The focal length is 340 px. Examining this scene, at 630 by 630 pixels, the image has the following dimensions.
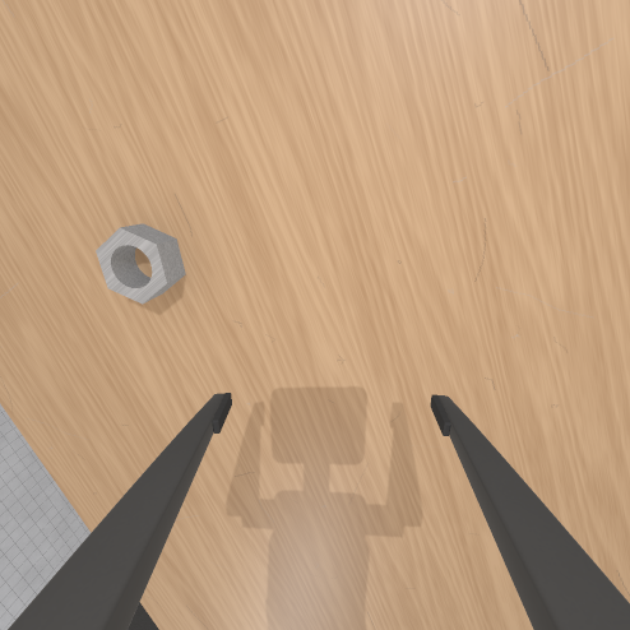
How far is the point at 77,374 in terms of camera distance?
216mm

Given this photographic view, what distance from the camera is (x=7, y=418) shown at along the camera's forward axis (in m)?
1.178

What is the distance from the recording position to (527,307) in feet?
0.505

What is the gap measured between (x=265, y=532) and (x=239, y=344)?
0.139 metres

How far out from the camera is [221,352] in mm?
192

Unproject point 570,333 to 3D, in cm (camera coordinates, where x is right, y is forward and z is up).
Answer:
(11.8, 15.5, -0.9)

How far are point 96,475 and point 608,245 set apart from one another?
1.068 feet

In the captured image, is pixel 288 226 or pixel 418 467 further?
pixel 418 467

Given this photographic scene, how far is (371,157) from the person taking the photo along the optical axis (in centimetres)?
14.2

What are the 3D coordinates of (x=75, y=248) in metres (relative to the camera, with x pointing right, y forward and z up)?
(-0.126, 0.184, 0.036)

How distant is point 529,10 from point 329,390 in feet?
0.595

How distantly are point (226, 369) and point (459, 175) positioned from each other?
0.500 feet

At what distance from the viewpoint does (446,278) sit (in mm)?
156

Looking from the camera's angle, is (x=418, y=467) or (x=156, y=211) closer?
(x=156, y=211)

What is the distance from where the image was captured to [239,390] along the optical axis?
199 millimetres

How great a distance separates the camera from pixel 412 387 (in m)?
0.179

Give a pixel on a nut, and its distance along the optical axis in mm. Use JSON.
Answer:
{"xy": [128, 269], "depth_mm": 174}
